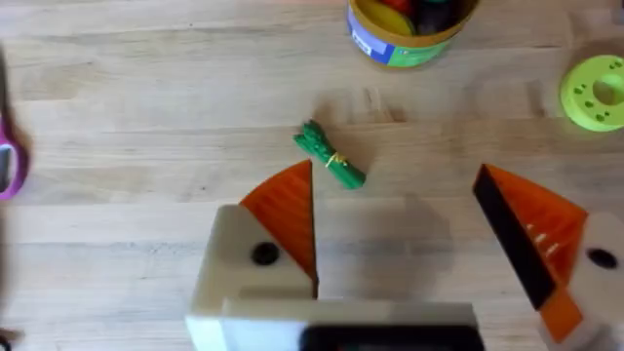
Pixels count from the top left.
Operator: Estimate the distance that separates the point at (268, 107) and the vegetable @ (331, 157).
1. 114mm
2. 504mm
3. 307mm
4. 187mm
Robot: 1
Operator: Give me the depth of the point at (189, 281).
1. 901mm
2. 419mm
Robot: 2
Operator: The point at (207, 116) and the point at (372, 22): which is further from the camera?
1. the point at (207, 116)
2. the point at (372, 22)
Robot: 1
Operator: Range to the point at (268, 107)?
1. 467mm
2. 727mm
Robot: 1
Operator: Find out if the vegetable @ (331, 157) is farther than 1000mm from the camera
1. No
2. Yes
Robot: 1
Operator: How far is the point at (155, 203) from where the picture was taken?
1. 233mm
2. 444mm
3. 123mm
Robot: 2
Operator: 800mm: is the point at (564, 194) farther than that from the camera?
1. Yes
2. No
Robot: 2
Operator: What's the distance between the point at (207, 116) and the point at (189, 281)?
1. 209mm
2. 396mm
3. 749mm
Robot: 1
